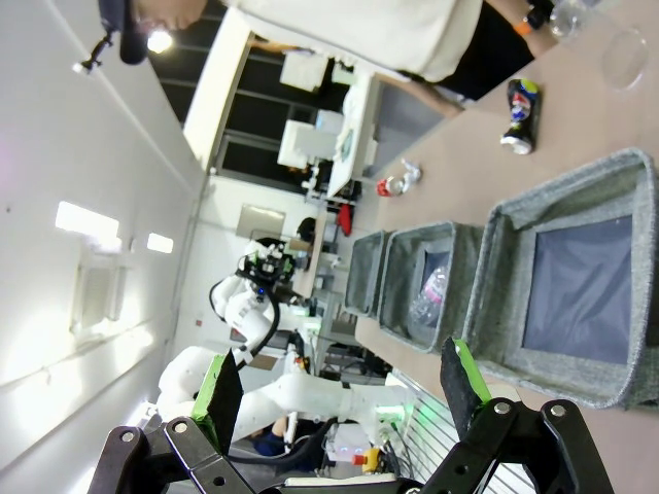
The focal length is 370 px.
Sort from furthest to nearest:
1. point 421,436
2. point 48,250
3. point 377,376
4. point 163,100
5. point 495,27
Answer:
point 163,100, point 377,376, point 48,250, point 421,436, point 495,27

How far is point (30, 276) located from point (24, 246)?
21.4cm

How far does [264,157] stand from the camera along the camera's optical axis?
5.85 meters

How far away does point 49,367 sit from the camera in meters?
2.06

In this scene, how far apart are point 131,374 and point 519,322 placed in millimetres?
4431

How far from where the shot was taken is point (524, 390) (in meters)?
0.42

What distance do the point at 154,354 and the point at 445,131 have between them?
16.196ft

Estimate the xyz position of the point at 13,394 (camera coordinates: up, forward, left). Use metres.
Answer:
(-0.833, 1.590, 1.894)

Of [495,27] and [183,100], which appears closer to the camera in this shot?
[495,27]

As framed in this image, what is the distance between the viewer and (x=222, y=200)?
571.9 centimetres

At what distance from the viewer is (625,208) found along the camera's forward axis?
304 millimetres

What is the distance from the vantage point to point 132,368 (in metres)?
3.78

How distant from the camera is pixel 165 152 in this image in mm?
3903

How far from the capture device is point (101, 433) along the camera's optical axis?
9.879ft

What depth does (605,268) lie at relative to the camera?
33.3 centimetres

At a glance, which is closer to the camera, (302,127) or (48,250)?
(48,250)

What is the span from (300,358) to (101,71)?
8.375 feet

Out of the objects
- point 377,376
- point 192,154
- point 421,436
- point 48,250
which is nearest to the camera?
point 421,436

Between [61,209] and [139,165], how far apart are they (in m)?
1.32

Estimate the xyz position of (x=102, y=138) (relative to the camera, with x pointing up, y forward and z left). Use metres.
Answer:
(0.909, 2.449, 1.730)

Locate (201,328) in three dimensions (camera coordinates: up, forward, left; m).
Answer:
(-1.111, 5.549, 1.950)

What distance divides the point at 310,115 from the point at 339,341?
4512mm

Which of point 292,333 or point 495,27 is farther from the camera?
point 292,333
